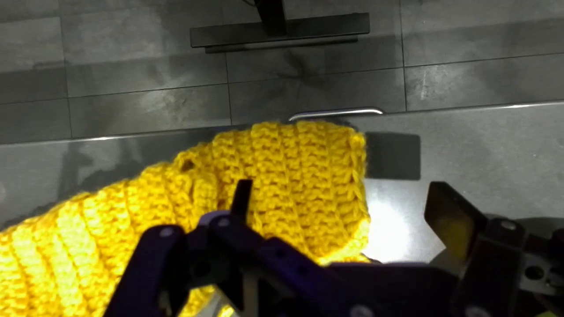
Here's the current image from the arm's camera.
[request] Next: the surface at column 24, row 21 or the surface at column 528, row 268, which is closer to the camera? Reply in plain English.
[reply] The surface at column 528, row 268, I think.
[request] What's the depth to the surface at column 372, row 260, in metres? Reply in plain English.
[reply] I'd say 0.219 m.
[request] How far does the camera sit from the surface at column 243, row 295, in metres? Reply in plain English.
[reply] Looks like 0.101 m.
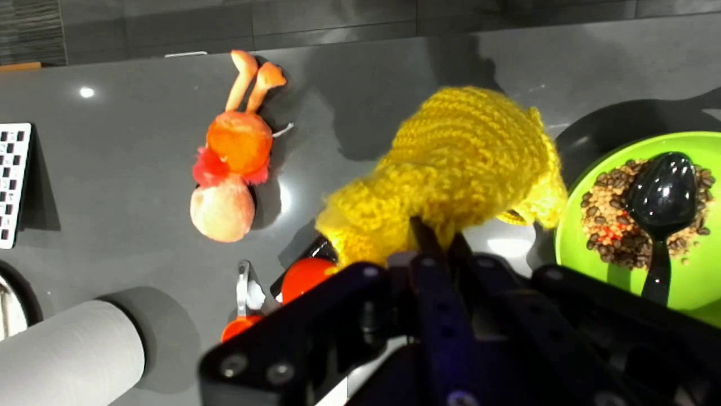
[request] Next: the surface at column 357, row 23 or the surface at column 552, row 53, which is closer to the camera? Reply in plain English.
[reply] The surface at column 552, row 53, I think.
[request] What's the depth to the surface at column 92, row 382, in metres? Reply in plain English.
[reply] I'd say 0.574 m.
[request] How far does the camera sit from the surface at column 605, row 215, in metres? Reply in plain English.
[reply] Looks like 0.417 m.
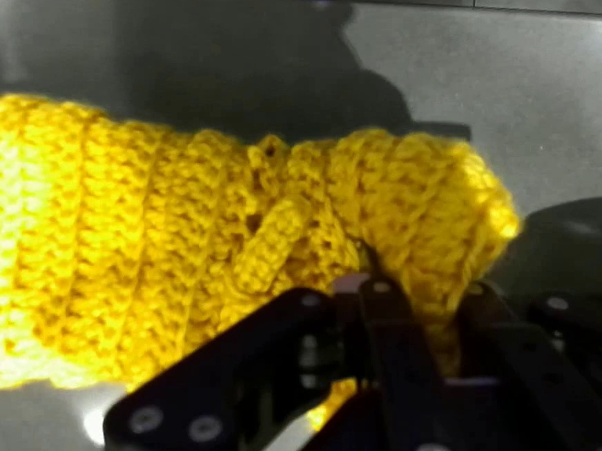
[request] Next: the surface at column 391, row 272 or the surface at column 125, row 292, which is closer to the camera? Reply in plain English.
[reply] The surface at column 391, row 272, I think.
[request] What's the depth to the surface at column 284, row 187, in metres? Reply in plain English.
[reply] I'd say 0.169 m.
[request] How far does the camera sit from the surface at column 98, row 195, in metres? Reply in plain English.
[reply] Looks like 0.170 m.
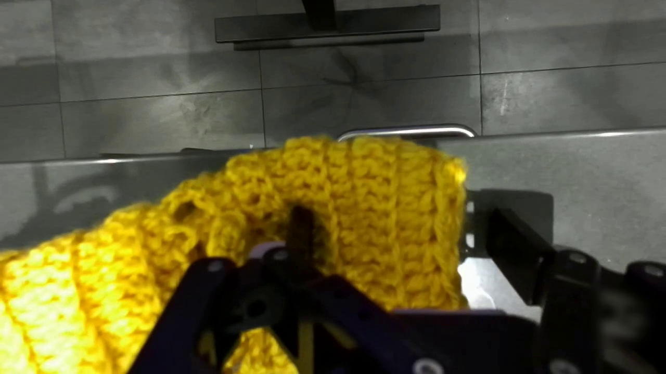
[request] Next: the surface at column 23, row 20 or the surface at column 411, row 269, which is closer to the camera? Reply in plain English.
[reply] The surface at column 411, row 269, I think.
[request] What's the depth to the surface at column 199, row 112, in metres? Reply in plain English.
[reply] I'd say 1.073 m.
[request] How far does the camera sit from the surface at column 542, row 180, in metres? Reply in plain English.
[reply] Looks like 0.163 m.
